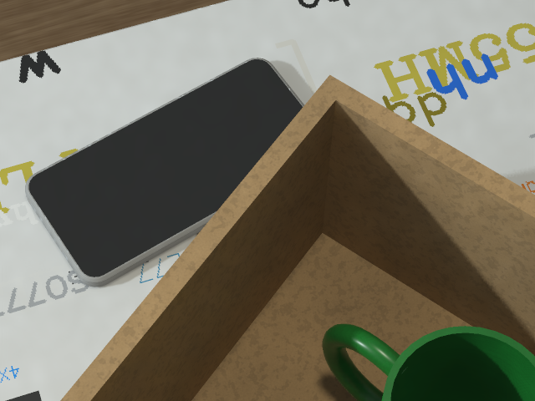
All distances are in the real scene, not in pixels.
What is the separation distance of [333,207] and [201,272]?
123mm

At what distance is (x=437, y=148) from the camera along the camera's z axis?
0.580 meters

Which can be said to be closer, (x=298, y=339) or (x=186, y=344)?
(x=186, y=344)

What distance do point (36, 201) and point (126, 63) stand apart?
95mm

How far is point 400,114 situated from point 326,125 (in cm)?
13.8

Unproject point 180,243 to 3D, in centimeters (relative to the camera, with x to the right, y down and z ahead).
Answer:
(-4.2, 2.1, 69.3)

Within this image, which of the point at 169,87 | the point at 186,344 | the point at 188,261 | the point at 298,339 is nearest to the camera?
the point at 188,261

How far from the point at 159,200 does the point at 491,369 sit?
0.610ft

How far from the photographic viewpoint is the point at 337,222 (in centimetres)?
67.5

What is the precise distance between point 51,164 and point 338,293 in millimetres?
154

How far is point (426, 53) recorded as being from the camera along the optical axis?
0.748 m

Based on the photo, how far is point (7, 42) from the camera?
1.879 m

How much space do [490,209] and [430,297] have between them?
104 mm

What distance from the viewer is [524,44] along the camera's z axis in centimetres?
75.2

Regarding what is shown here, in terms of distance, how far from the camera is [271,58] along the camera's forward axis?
745mm

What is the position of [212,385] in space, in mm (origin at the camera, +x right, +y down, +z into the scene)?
(-25, 84, 655)

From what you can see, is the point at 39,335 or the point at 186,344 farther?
the point at 39,335

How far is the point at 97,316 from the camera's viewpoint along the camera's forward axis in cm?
67.4

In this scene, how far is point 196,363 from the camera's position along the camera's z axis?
2.047ft

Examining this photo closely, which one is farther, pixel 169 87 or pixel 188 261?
pixel 169 87

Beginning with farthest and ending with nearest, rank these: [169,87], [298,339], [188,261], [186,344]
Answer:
[169,87] > [298,339] > [186,344] > [188,261]

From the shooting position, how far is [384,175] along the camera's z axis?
2.014 ft

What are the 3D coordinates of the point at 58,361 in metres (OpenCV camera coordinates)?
(-0.096, 0.074, 0.663)
